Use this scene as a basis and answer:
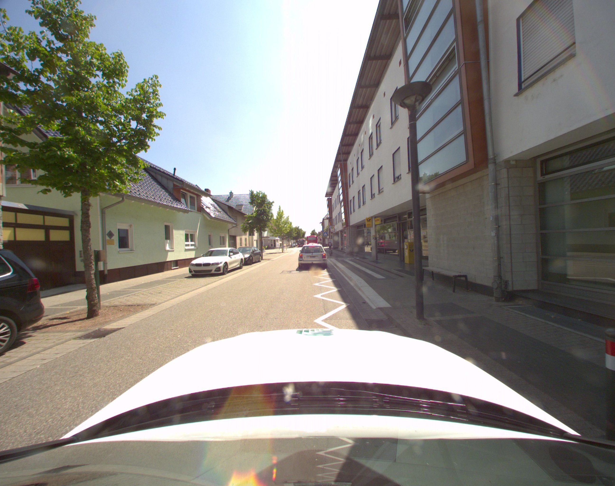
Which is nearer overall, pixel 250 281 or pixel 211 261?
pixel 250 281

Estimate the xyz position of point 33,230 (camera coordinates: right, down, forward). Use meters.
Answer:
(-10.42, -0.40, 8.61)

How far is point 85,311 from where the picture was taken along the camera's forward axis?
6.04 metres

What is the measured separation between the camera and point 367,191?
54.8ft

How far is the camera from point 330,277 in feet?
33.1

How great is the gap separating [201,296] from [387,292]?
18.1 ft

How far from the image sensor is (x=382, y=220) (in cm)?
1742

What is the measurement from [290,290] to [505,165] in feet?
20.9

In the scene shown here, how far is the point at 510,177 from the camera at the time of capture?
5008mm

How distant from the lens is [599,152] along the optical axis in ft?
15.9

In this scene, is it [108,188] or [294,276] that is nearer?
[108,188]

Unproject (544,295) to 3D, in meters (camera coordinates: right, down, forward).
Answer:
(4.62, 1.06, 4.57)

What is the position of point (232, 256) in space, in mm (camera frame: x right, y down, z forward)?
(-4730, 905, 13754)

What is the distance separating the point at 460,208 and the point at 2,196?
1355 cm

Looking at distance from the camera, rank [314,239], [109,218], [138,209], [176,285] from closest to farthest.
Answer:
[176,285]
[109,218]
[138,209]
[314,239]

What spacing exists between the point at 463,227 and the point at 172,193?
1735 cm

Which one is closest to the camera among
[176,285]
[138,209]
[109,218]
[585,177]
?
[585,177]

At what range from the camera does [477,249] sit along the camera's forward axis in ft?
19.2

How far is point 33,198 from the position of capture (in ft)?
33.2

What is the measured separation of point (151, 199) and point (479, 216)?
1450 centimetres

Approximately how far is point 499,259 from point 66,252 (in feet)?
50.4

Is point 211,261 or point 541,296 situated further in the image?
point 211,261

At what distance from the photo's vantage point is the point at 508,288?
5.01 meters
